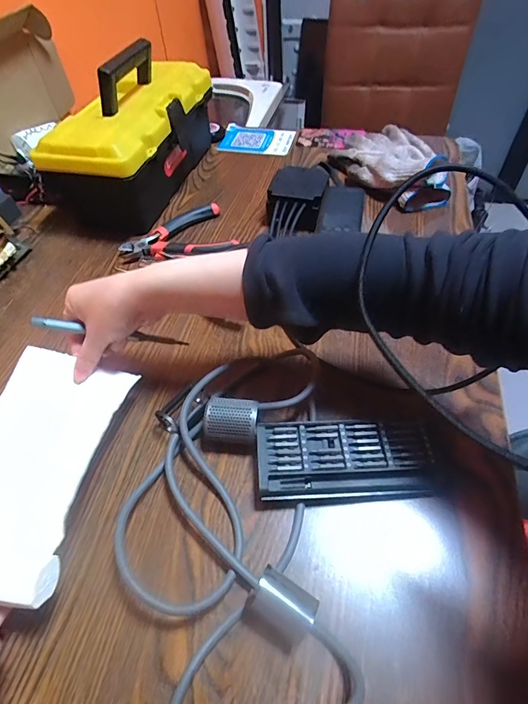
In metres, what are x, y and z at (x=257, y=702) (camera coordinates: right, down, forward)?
(-0.004, 0.223, 0.253)

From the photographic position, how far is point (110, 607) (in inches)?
11.32

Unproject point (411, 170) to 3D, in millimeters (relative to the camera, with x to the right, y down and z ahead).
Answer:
(198, -243, 532)

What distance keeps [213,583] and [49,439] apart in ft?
0.583

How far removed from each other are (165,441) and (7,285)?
12.73 inches

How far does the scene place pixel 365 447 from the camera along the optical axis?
0.336 metres

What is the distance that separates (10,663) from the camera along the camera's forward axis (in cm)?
26.9

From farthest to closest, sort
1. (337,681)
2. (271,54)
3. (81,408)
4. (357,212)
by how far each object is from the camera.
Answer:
(271,54)
(357,212)
(81,408)
(337,681)

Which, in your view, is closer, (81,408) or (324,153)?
(81,408)

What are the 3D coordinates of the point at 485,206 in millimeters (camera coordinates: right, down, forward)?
(829, -544, 1484)

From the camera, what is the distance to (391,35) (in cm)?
95.9

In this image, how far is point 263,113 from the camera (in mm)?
1085

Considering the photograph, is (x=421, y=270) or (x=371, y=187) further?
(x=371, y=187)

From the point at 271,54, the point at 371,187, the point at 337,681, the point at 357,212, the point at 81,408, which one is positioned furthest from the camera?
the point at 271,54

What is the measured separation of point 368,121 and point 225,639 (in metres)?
1.483

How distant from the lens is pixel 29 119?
65.4 cm

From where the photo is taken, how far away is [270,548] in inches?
12.19

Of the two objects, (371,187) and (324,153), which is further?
(324,153)

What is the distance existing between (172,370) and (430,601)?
0.306 m

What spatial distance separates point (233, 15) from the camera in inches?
50.65

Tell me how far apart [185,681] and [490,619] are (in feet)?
0.687

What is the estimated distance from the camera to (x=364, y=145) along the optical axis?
612 millimetres

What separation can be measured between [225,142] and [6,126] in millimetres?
347
